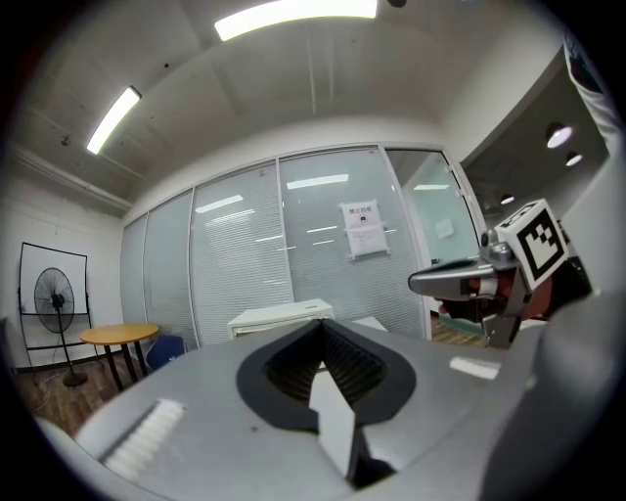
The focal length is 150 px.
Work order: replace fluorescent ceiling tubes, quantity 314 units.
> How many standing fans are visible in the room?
There is one standing fan visible.
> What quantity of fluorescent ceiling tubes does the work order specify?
The work order specifies 314 units.
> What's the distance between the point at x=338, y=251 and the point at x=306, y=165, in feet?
2.9
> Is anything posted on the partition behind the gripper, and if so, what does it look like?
Yes, a white paper notice with dark printed characters is posted on it.
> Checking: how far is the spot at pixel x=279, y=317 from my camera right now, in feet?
1.7
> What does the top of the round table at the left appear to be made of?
Light-coloured wood
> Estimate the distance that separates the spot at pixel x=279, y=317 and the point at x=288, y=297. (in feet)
2.1
